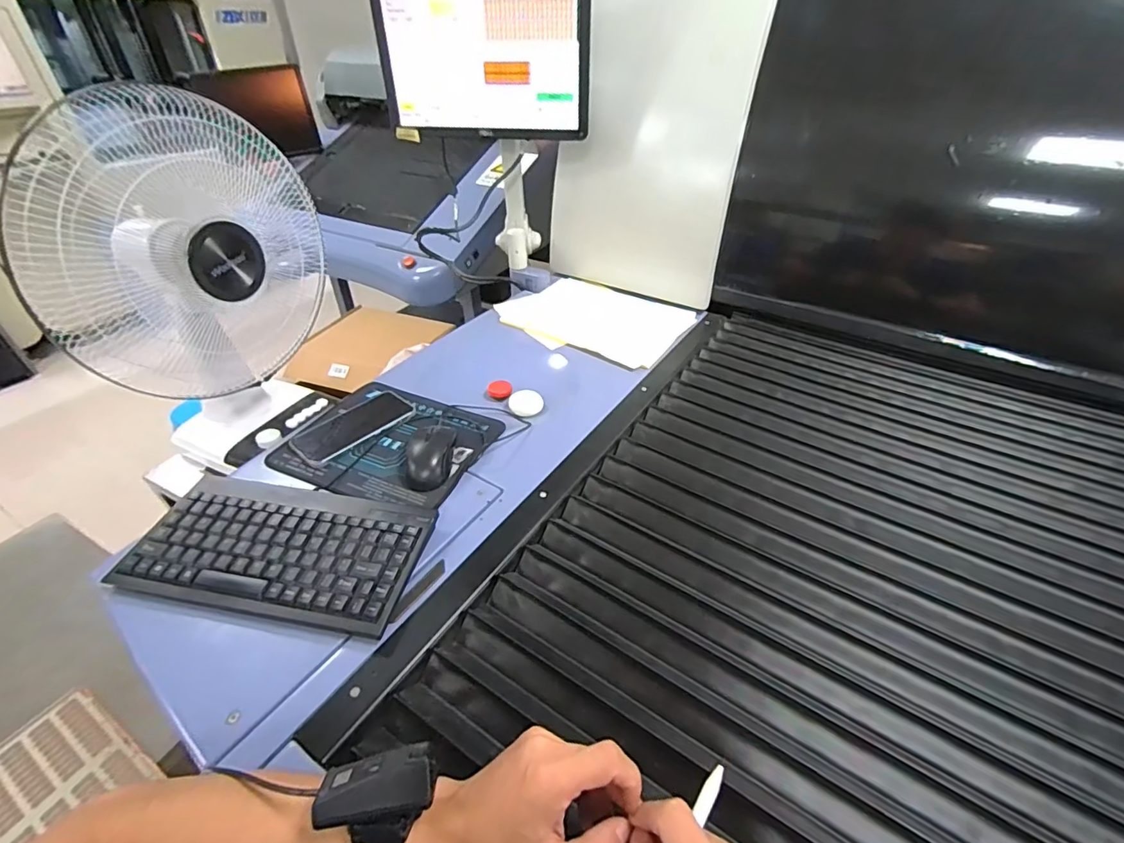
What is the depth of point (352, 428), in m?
0.692
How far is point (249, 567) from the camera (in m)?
0.517
